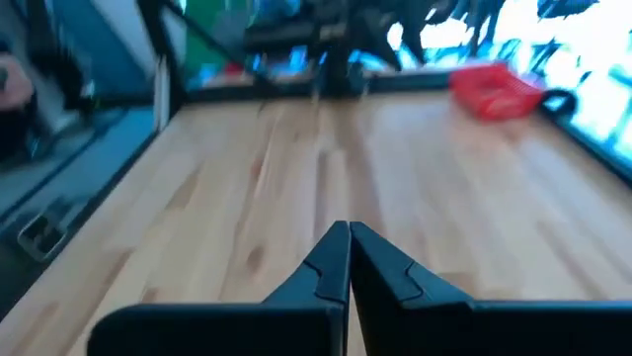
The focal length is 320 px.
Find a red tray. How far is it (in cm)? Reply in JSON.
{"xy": [495, 94], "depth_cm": 54.9}
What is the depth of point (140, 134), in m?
0.623
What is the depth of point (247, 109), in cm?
68.5
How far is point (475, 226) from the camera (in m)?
0.378
